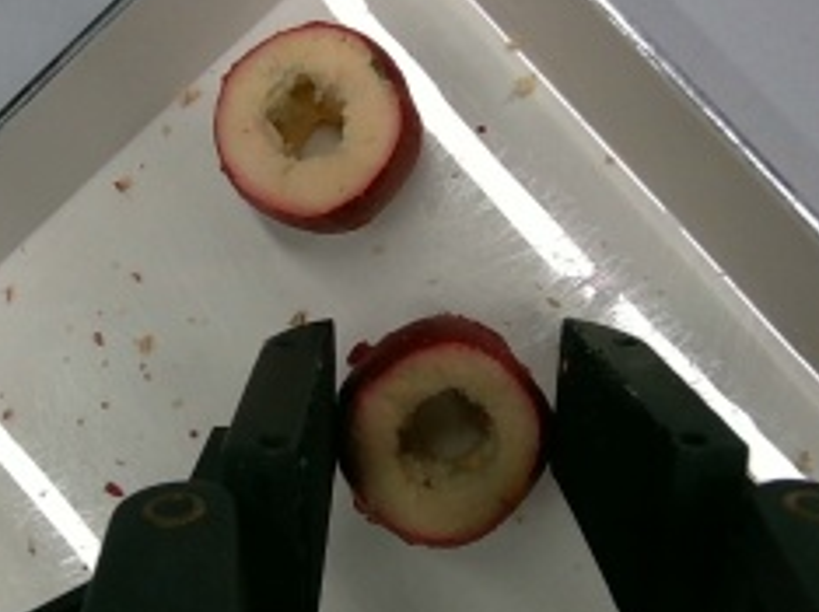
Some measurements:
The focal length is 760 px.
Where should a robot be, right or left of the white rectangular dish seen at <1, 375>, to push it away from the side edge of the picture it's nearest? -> left
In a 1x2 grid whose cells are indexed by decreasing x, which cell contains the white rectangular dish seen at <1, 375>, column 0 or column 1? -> column 1
